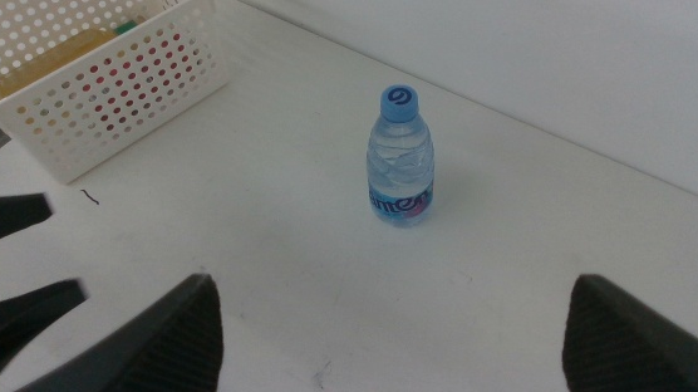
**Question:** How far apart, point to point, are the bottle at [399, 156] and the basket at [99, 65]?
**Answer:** 317 millimetres

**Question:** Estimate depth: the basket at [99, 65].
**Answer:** 570 millimetres

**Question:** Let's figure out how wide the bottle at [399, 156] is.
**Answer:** 60 millimetres

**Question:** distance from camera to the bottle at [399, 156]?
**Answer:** 499 millimetres

